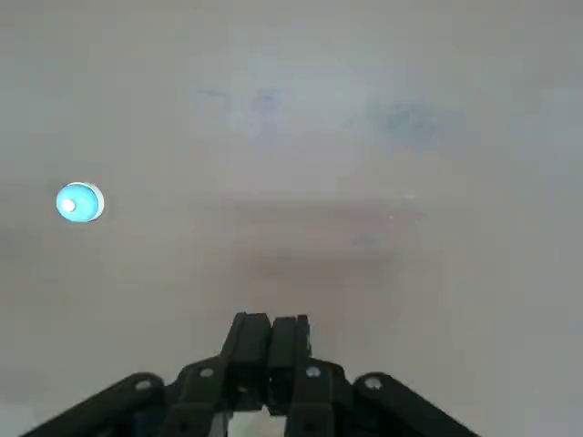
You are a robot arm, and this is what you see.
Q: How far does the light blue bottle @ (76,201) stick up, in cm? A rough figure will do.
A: About 4cm
